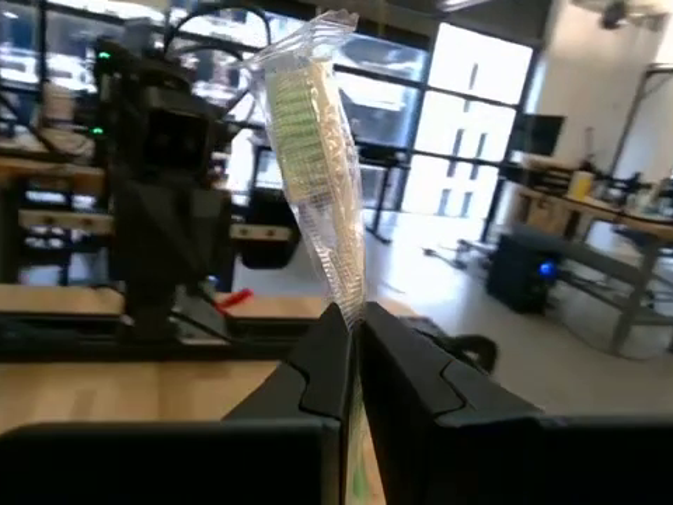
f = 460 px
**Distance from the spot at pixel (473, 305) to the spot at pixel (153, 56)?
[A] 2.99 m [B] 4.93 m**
A

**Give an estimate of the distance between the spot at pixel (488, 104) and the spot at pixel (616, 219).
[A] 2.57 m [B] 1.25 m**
A

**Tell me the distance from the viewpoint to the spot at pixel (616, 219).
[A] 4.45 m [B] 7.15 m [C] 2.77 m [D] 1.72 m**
C

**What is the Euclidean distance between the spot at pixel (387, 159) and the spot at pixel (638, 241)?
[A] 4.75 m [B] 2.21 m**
B

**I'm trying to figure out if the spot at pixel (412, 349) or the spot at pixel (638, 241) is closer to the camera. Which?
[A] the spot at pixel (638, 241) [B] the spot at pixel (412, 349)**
B

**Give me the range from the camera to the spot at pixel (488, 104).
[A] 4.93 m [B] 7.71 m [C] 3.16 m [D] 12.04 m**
A

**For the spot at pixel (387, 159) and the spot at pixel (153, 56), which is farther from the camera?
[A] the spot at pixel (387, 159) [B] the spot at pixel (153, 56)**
A

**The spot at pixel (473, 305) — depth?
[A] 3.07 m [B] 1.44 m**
A

